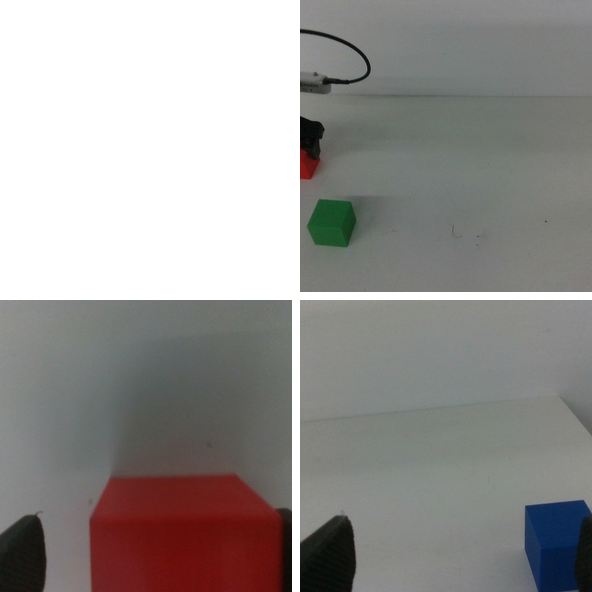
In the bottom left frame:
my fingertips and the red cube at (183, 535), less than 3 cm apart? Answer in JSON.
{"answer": true}
